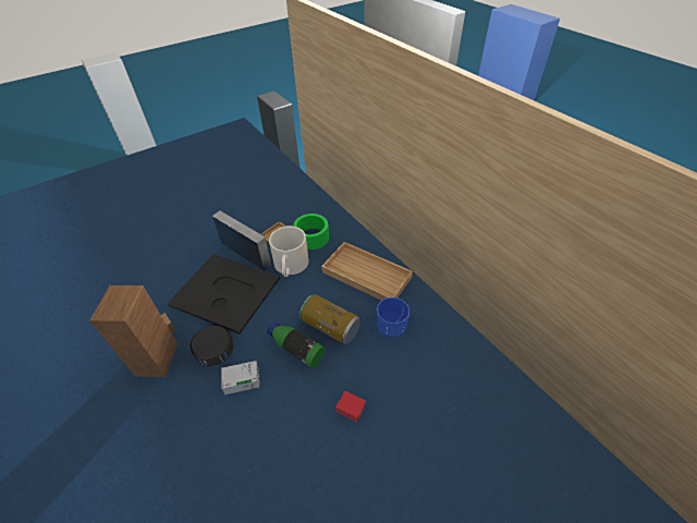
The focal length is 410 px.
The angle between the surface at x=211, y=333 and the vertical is 90°.
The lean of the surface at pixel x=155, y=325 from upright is 0°.
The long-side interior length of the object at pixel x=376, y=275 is 194 mm.
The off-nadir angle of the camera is 43°.
